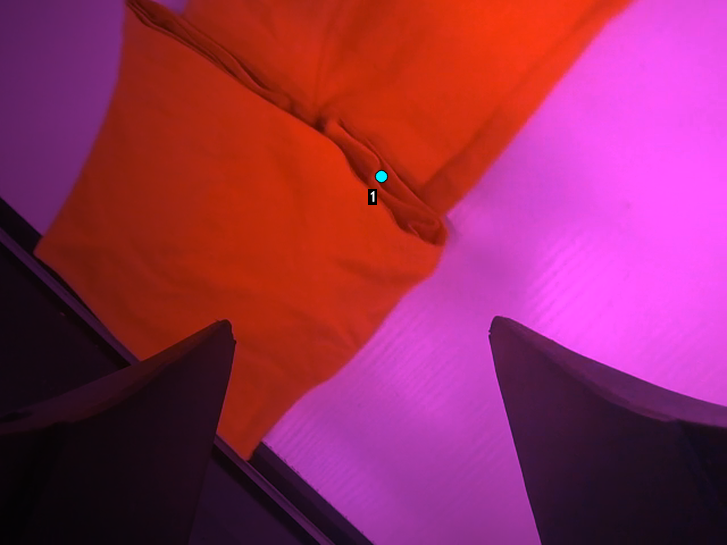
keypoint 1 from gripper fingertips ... 11 cm.
